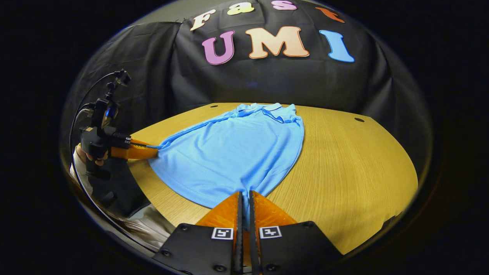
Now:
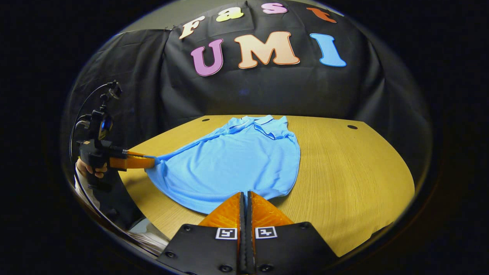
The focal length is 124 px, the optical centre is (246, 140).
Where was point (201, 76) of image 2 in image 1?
[212, 65]
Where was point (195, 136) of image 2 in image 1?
[203, 118]
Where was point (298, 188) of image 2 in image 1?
[307, 164]
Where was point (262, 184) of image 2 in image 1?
[269, 160]
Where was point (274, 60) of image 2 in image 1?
[284, 52]
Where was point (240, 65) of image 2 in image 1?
[251, 55]
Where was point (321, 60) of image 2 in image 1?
[330, 54]
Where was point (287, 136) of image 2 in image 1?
[295, 120]
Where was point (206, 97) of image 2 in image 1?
[215, 85]
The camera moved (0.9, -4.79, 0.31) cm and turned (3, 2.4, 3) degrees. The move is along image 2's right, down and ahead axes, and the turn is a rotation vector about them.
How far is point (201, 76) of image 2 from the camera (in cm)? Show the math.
In image 1: (212, 65)
Lens distortion: too large to triangulate
Depth by eye: about 72.8 cm
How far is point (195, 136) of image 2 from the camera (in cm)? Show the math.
In image 1: (203, 118)
Lens distortion: small
Without the rotation = (203, 118) rotated by (-3, -2.4, -3) degrees = (197, 127)
Parallax in y = 127 - 136 = -9 px, too small to triangulate
Depth by eye: about 51.4 cm
